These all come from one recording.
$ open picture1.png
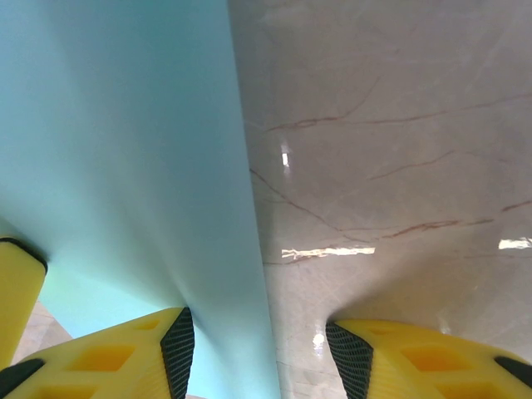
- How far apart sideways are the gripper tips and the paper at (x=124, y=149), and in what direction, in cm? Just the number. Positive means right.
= -2.7
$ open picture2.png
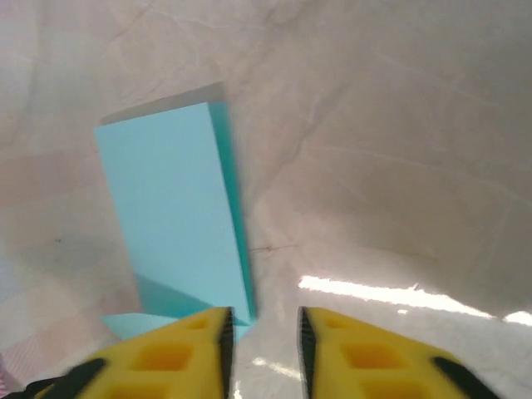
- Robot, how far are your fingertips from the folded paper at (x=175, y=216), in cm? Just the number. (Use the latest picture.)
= 8.9
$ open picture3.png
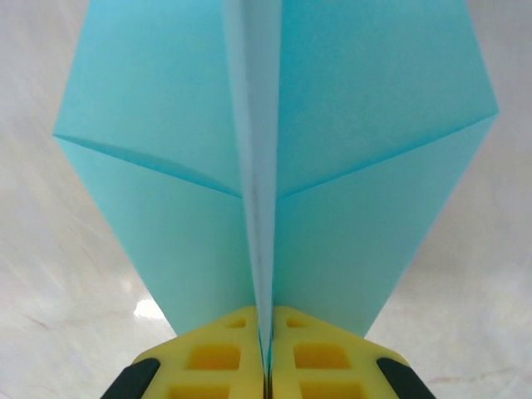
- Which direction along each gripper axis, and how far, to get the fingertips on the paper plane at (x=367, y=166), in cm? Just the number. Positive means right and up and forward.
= [2.5, 4.4, 1.1]
